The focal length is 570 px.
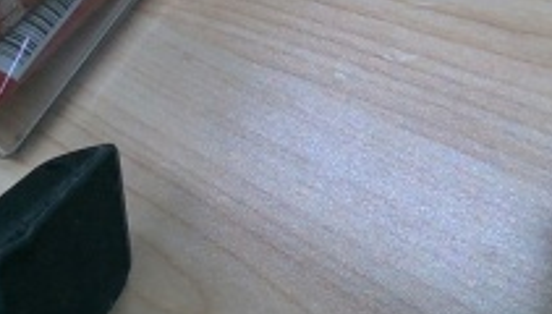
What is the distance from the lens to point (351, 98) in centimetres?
11.4

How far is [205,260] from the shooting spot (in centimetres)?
10.1

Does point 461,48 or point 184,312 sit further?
point 461,48

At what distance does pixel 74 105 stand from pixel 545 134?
94mm

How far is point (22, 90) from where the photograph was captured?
10.6cm

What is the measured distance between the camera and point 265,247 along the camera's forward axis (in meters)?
0.102

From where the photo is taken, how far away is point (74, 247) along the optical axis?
7.6 centimetres

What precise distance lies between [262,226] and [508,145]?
0.050 m

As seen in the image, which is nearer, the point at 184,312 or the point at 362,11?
the point at 184,312

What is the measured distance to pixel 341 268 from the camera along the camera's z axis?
0.325 feet

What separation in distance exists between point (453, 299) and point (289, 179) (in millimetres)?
36

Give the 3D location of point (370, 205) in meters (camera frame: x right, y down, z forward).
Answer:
(0.017, 0.009, 0.104)

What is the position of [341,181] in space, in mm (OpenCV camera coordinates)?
(12, 5, 106)

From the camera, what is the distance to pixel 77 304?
0.249ft

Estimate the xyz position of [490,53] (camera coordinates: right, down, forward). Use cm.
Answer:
(4.5, -2.2, 11.7)

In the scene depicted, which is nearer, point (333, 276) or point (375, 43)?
point (333, 276)

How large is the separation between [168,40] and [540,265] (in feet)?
0.283

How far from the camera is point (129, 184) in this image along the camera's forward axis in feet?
0.357

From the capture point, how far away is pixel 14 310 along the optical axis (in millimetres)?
63

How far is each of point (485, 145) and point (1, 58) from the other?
0.089 metres
